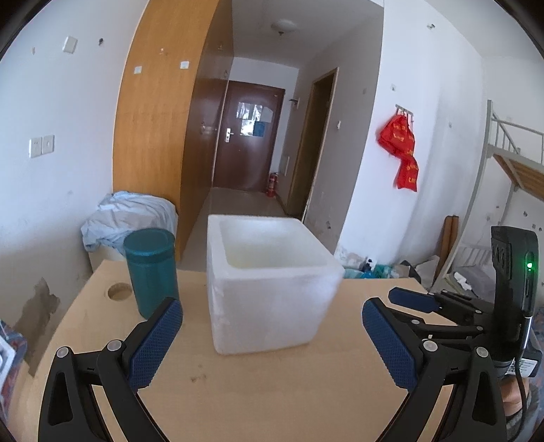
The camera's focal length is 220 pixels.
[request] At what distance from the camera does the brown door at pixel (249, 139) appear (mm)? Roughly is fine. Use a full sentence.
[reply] From the lens, the brown door at pixel (249, 139) is about 3710 millimetres away.
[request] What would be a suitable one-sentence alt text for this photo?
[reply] An open white container and a dark teal cylinder stand on a wooden table in a room, with black gripper fingers in the foreground.
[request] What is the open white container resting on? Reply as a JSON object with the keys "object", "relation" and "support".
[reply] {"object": "open white container", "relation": "on", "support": "wooden table"}
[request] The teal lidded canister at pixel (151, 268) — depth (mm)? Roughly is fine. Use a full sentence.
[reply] In camera coordinates, the teal lidded canister at pixel (151, 268) has a depth of 270 millimetres.
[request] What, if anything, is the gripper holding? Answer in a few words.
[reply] Nothing; it's empty.
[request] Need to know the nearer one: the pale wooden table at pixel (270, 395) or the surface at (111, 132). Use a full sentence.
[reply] Of the pale wooden table at pixel (270, 395) and the surface at (111, 132), the camera is closer to the pale wooden table at pixel (270, 395).
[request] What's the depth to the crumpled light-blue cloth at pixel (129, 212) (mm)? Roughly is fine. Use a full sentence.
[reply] The range from the camera to the crumpled light-blue cloth at pixel (129, 212) is 1178 millimetres.
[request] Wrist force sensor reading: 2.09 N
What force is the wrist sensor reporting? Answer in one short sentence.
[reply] The wrist sensor is reporting a force of 2.09 N.
